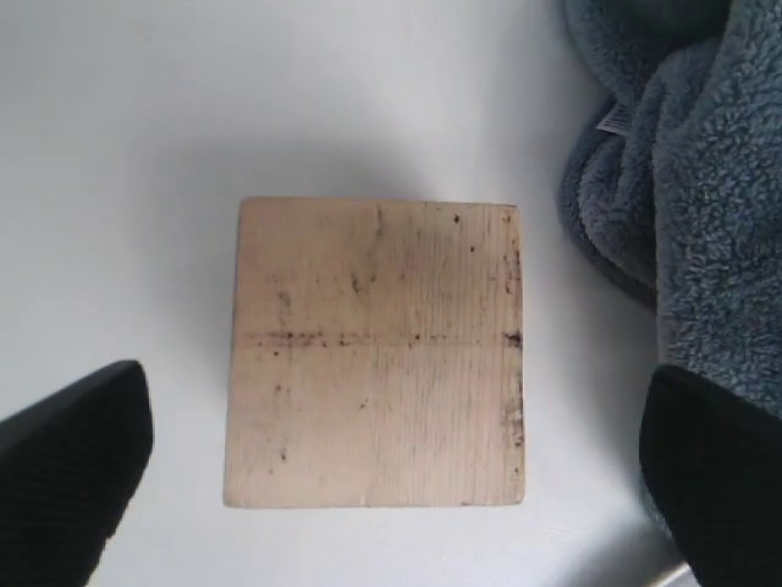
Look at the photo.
Is the cube's width bigger than 10 cm? Answer yes or no.
no
need distance the cube at (375, 352) to the grey towel at (699, 219)
No need to be exact.
10 cm
